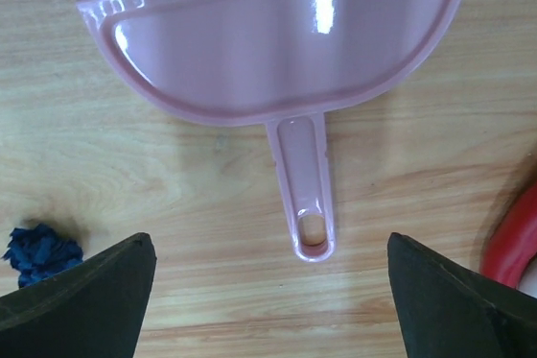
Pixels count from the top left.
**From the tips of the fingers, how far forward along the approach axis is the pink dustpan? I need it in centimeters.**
5

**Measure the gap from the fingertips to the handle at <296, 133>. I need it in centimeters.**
5

